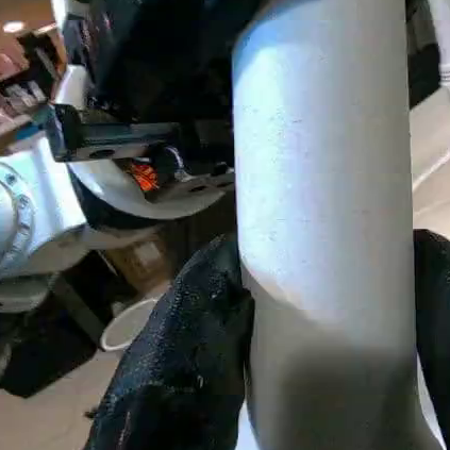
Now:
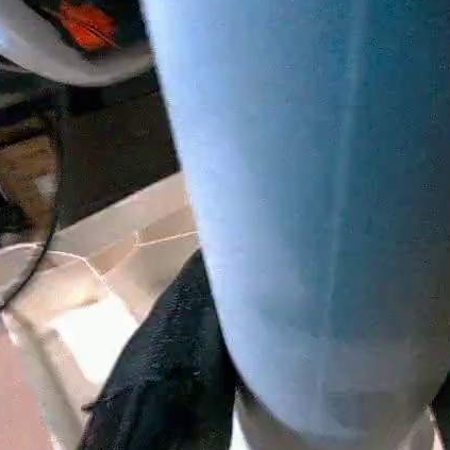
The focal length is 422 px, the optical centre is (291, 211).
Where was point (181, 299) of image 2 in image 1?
on the gripper
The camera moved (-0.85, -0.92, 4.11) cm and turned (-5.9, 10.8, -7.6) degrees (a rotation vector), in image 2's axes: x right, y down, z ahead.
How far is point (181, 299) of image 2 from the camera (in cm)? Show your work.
Match in image 1: it moves with the camera, so can't triangulate
Depth ≈ 7.7 cm
